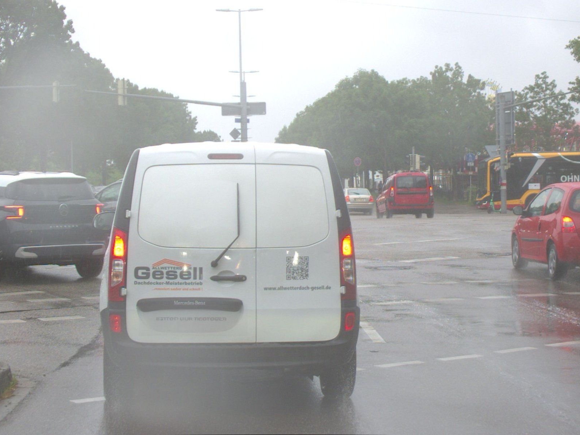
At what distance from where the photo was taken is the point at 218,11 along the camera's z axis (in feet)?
25.6

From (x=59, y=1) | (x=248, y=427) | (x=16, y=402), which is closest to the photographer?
(x=248, y=427)

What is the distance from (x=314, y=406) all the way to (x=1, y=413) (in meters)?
2.03

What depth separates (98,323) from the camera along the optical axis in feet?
25.5

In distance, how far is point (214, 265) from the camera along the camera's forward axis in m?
7.78

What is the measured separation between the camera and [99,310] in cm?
770

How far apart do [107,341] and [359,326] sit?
1.60 metres

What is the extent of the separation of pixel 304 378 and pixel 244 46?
2.11 meters

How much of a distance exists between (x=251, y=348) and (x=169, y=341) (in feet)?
1.70

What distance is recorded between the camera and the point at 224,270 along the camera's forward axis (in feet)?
25.5

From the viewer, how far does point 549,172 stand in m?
66.5

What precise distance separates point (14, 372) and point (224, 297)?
7.20 ft

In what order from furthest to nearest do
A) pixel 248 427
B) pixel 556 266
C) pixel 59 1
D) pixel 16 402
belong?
pixel 59 1, pixel 556 266, pixel 16 402, pixel 248 427

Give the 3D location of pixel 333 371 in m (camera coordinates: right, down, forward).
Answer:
(0.27, 0.96, 7.87)

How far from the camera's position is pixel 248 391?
7700 mm

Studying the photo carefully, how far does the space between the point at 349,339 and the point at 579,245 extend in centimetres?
1057

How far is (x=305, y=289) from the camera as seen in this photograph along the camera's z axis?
7846mm

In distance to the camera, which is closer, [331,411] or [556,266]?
[331,411]

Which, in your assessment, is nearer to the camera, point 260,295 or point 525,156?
point 260,295

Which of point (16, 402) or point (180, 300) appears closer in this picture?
point (180, 300)

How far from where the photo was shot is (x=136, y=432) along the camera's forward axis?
7.65 meters

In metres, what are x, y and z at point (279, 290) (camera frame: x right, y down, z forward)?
(-0.07, 0.46, 7.83)

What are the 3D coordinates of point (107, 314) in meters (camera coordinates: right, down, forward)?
(-1.15, 0.61, 7.81)
